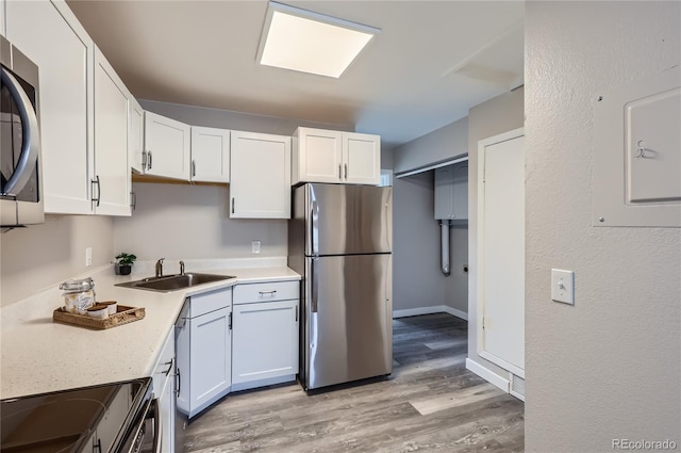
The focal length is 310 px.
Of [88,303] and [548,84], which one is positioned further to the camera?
[88,303]

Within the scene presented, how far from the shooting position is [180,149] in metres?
2.48

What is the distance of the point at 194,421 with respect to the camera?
6.84 feet

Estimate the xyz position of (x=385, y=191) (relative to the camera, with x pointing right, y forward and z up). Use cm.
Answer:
(38, 267, 30)

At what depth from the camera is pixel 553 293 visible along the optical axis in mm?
1124

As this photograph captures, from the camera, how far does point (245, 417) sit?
7.07 feet

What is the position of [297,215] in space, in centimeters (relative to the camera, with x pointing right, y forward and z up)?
(-37, 271, 9)

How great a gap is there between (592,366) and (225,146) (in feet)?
8.74

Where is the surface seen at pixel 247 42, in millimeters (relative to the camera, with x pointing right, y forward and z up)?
(-544, 1839, 1075)

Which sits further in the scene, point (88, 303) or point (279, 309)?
point (279, 309)

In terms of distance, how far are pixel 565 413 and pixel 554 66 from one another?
1213 mm

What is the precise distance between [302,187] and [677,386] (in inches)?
87.6

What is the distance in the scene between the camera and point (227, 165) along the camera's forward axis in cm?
266

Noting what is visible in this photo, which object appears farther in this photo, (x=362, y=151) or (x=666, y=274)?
(x=362, y=151)

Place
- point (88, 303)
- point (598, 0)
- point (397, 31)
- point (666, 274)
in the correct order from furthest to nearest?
point (397, 31) → point (88, 303) → point (598, 0) → point (666, 274)

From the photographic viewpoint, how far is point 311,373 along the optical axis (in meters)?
2.45

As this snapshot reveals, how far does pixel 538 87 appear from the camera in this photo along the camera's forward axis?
1.19 metres

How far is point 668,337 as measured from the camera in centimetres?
82

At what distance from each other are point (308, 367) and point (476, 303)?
1578mm

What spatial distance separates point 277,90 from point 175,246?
63.5 inches

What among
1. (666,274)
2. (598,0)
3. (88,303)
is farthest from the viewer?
(88,303)

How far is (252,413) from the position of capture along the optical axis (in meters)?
2.20

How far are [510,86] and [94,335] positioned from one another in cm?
295
